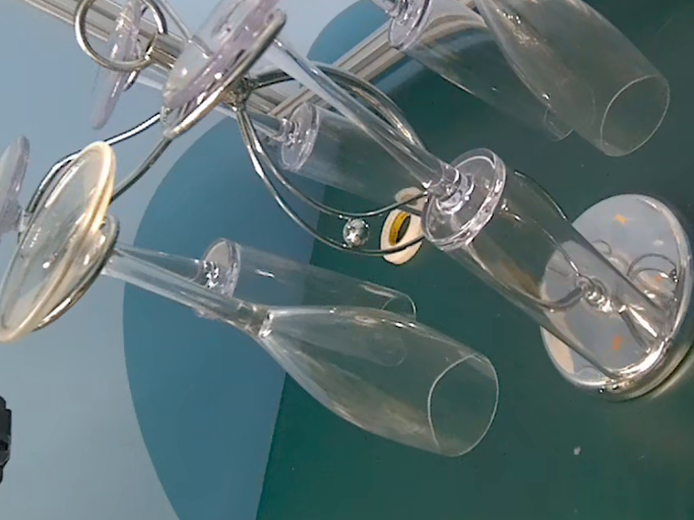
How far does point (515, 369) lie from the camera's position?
21.95 inches

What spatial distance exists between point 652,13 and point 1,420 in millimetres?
528

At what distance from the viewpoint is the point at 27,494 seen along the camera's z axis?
0.84m

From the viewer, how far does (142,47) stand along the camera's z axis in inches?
12.65

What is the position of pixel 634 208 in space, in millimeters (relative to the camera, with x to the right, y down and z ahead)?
(211, -36, 466)

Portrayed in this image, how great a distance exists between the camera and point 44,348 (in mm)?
868

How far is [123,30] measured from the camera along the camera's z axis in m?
0.32

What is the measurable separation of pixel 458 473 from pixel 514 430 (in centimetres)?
7.0

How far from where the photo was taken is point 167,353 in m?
0.92

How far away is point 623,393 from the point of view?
0.45m

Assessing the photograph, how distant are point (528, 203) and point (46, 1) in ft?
2.65

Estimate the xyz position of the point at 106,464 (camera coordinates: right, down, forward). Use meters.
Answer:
(-0.253, 0.212, 0.875)

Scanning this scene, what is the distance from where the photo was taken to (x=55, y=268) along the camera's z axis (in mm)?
272

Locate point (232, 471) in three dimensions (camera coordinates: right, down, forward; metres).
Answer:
(-0.127, 0.244, 0.928)

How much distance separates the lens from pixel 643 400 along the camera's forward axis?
438 mm
